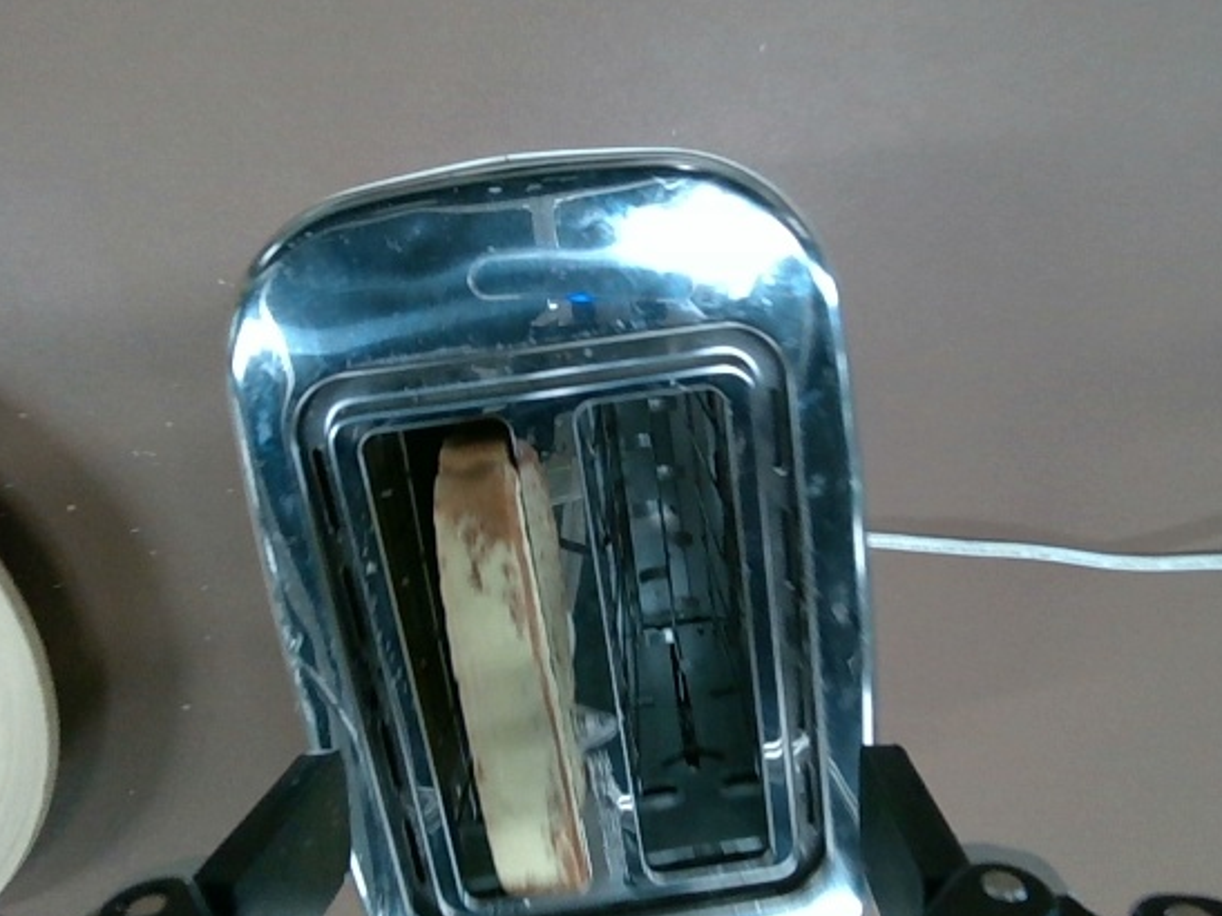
Query: Report the longest visible dimension of the toast. Give it in inches. Digits only.
Result: 4.3
Query: The toast width (inches)? Digits only.
Result: 1.0
Query: How far into the scene is the toast, counting from the camera (inches)? Digits only.
Result: 7.6
